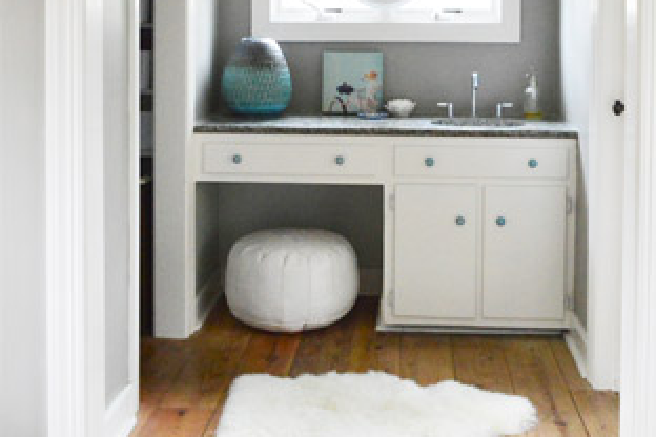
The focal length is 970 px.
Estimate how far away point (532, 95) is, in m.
4.30
